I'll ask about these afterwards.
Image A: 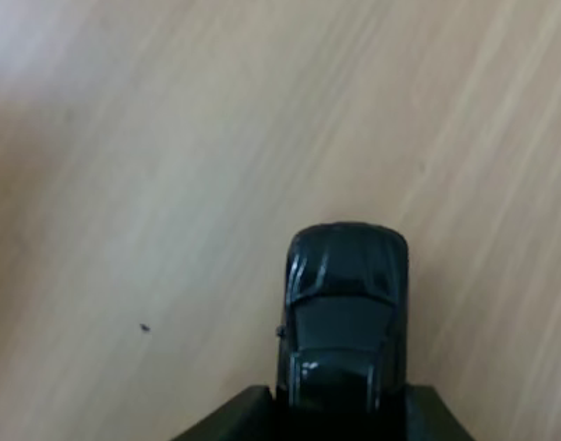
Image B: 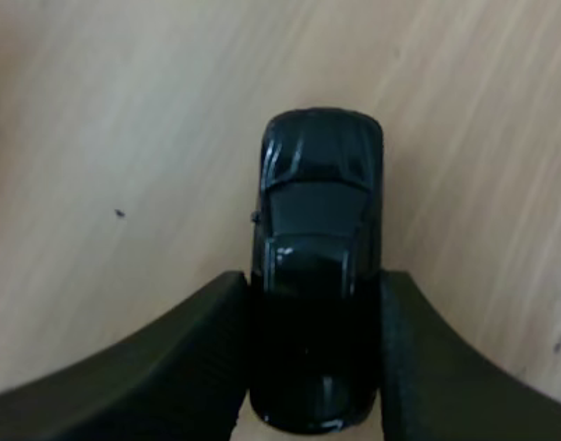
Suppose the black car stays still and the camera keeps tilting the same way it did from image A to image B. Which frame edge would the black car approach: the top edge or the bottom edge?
the top edge
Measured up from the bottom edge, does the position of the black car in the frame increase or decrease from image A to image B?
increase
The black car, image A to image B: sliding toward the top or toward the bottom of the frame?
toward the top
